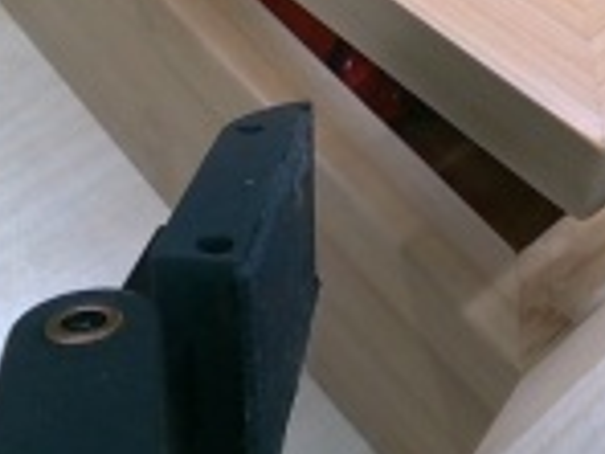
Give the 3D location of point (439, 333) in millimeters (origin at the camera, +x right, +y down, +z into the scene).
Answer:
(19, 15, 125)

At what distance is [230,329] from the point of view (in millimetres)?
76

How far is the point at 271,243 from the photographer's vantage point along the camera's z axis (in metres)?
0.081

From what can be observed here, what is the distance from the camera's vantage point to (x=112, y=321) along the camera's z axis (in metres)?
0.074

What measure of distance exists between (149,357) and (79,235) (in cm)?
14.0

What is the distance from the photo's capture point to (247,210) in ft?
0.267

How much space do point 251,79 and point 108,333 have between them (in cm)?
6.8

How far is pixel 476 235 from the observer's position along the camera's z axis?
4.71 inches

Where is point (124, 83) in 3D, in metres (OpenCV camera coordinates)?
(-0.035, -0.029, 0.184)

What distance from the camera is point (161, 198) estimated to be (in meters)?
0.209

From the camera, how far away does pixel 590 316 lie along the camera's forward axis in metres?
0.116

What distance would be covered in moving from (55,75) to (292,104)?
5.23 inches

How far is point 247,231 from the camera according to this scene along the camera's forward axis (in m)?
0.079

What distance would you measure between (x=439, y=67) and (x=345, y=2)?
0.045ft

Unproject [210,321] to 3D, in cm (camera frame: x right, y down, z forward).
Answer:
(-0.7, 0.8, 7.6)

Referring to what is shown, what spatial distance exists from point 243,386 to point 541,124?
3.5 centimetres

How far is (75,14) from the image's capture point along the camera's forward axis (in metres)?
0.186
